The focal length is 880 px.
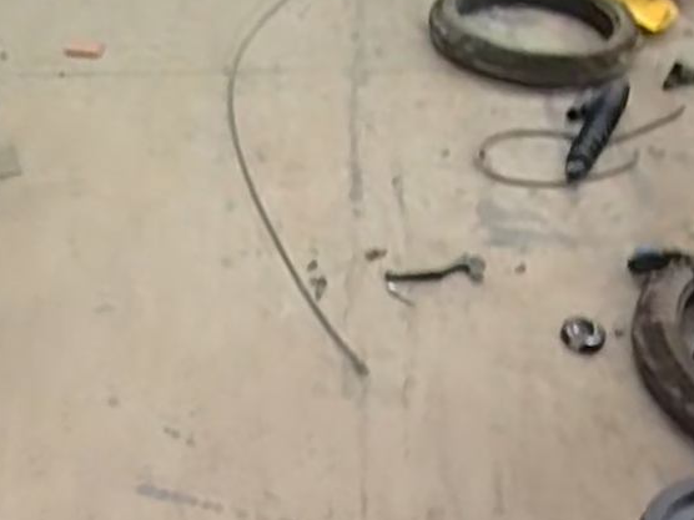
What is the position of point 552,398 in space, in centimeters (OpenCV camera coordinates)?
(23.6, 16.1, 103.7)

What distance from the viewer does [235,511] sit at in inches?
35.18

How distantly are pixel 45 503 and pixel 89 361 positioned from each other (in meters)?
0.194

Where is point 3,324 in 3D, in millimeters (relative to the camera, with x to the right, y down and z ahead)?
(-424, 79, 1052)

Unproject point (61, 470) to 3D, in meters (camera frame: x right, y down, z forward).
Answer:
(-0.306, 0.226, 0.912)

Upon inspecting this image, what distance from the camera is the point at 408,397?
1.021 m

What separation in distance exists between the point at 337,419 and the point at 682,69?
953mm

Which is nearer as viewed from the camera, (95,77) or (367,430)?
(367,430)

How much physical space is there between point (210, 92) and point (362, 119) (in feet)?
0.855

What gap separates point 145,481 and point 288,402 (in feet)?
0.618

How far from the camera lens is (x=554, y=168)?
137.9 centimetres

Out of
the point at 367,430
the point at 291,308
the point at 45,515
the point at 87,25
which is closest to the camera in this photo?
the point at 45,515

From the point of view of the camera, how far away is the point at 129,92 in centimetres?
145.1

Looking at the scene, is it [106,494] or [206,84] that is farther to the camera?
[206,84]

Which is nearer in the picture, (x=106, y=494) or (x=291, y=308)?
(x=106, y=494)

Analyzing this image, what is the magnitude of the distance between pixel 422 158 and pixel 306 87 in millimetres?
263

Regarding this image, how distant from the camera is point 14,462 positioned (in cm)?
91.3

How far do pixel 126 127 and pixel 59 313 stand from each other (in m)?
0.400

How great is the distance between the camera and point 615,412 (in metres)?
1.025

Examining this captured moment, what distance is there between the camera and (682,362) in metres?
1.012

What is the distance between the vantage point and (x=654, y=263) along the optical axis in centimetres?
117.1

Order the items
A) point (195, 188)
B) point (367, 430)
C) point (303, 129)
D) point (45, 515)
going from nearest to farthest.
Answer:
point (45, 515)
point (367, 430)
point (195, 188)
point (303, 129)

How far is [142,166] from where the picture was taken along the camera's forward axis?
1.305 meters
